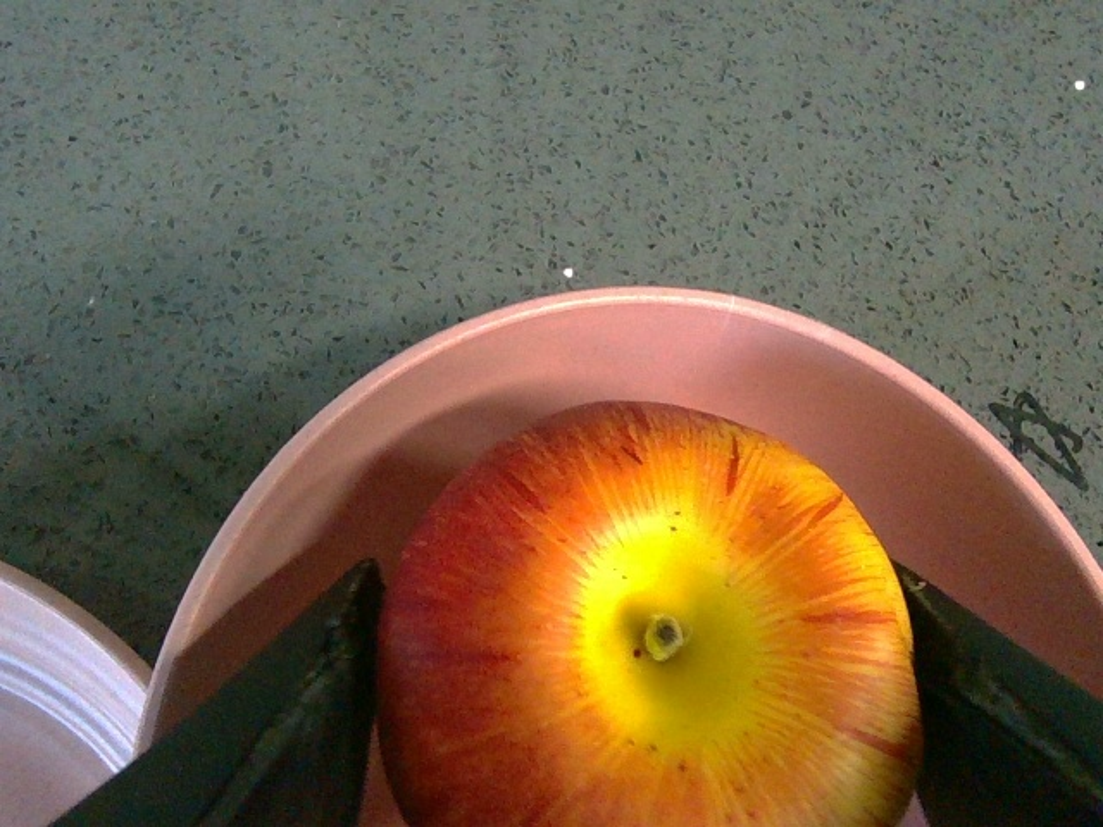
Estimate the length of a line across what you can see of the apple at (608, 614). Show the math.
Actual size ≈ 6.1 cm
Edges: (383, 614), (907, 614)
Size in the image = 907 - 383 = 524 px
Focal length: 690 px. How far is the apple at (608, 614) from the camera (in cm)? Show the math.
Distance from the camera = focal length * actual size / size in the image = 690 * 6.1 / 524 = 8.0 cm
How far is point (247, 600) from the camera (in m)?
0.093
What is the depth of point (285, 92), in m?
0.190
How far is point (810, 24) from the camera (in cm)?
21.9
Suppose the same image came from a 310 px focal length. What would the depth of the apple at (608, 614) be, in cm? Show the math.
Distance from the camera = focal length * actual size / size in the image = 310 * 6.1 / 524 = 3.6 cm
